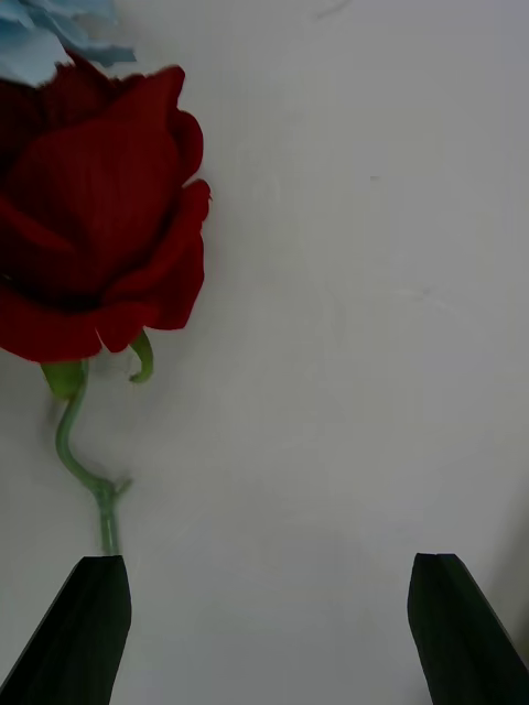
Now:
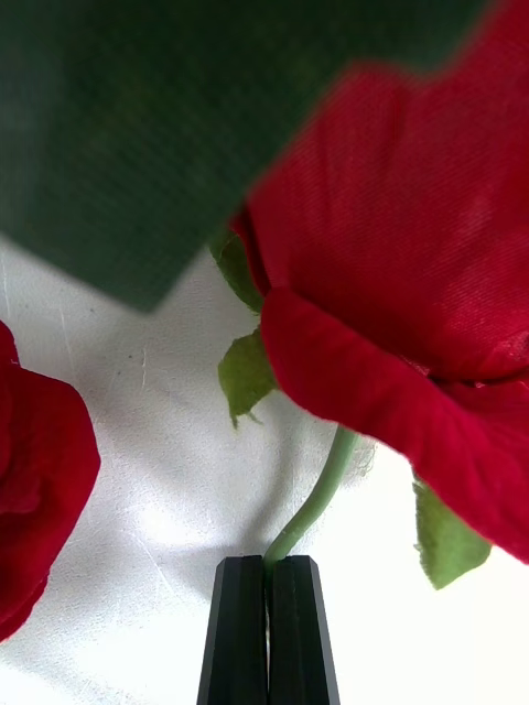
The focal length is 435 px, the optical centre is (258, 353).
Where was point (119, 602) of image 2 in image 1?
out of view
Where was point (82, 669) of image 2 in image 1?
out of view
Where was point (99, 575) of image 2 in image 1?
out of view
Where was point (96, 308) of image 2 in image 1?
out of view
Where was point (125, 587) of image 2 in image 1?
out of view
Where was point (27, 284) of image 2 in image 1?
out of view
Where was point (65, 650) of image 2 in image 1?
out of view
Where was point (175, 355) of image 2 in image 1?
out of view
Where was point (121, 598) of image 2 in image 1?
out of view
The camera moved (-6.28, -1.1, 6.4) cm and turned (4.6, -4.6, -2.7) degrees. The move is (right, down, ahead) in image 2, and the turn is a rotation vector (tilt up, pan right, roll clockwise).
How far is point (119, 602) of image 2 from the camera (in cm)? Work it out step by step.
Match in image 1: out of view, so can't triangulate
Depth: about 9.8 cm
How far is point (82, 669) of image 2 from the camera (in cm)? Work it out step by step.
Match in image 1: out of view, so can't triangulate
Depth: about 9.9 cm
